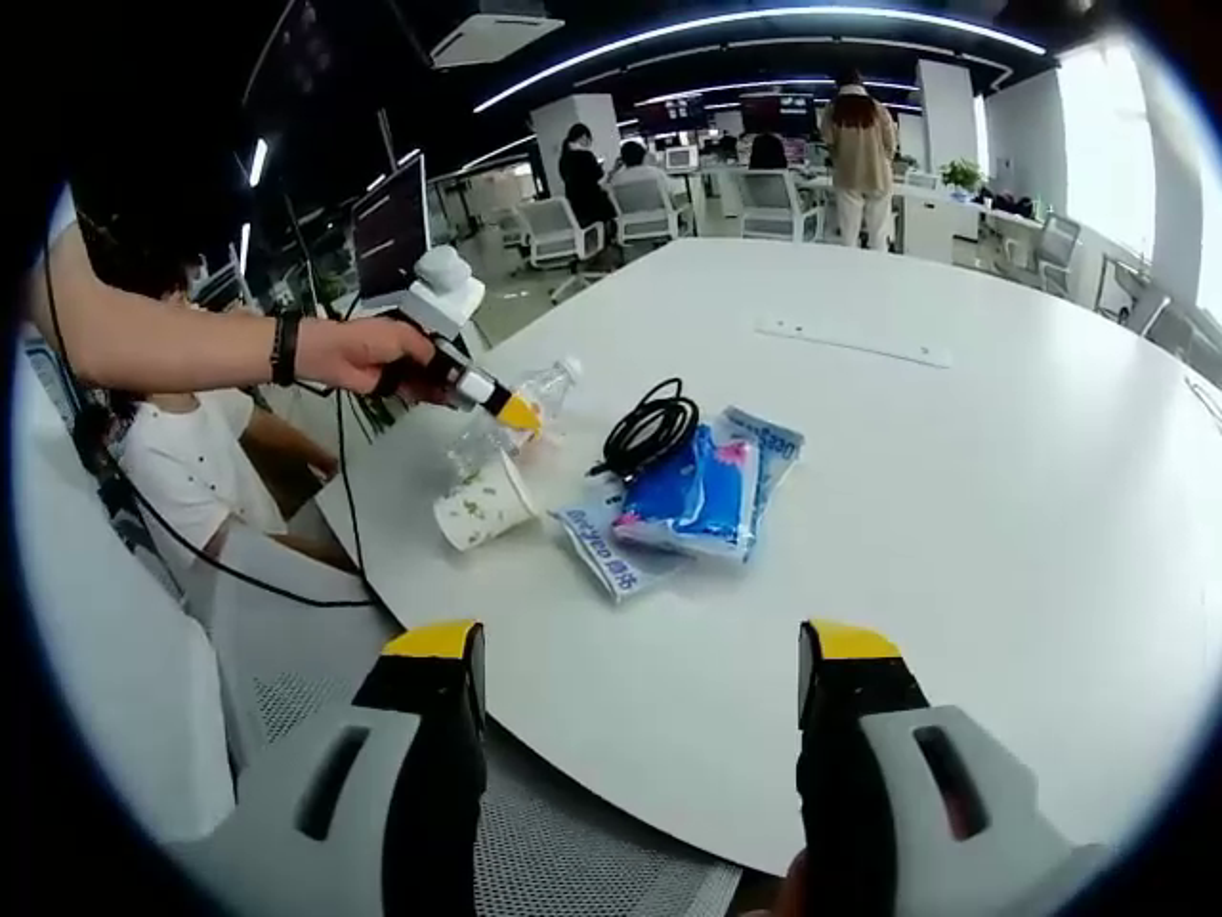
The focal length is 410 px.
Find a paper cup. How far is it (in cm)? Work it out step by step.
Position in the image: (485, 505)
Edge pixels: (468, 479), (497, 533)
Apparent span = sqrt((497 - 468)**2 + (533 - 479)**2) = 61 px
True span ~ 5.2 cm
Distance = focal length * true span / apparent span = 410 * 5.2 / 61 = 35.0 cm
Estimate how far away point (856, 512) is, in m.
0.292
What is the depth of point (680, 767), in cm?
18.0
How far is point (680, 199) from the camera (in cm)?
296.1
